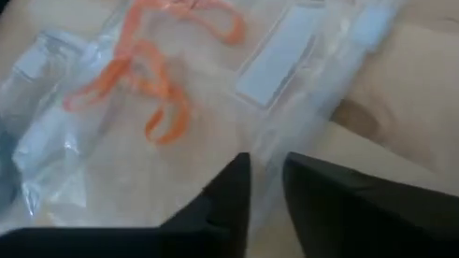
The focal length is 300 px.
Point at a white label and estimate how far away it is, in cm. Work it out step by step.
Position in the image: (259, 82)
Endpoints: (249, 98), (311, 7)
Size in the image = √((311 − 249)² + (98 − 7)²) = 110 px
True size ≈ 4.8 cm
Depth = focal length × true size / size in the image = 300 × 4.8 / 110 = 13.1 cm
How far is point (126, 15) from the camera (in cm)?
20.6
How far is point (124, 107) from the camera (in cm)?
17.4
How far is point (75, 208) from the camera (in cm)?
16.3
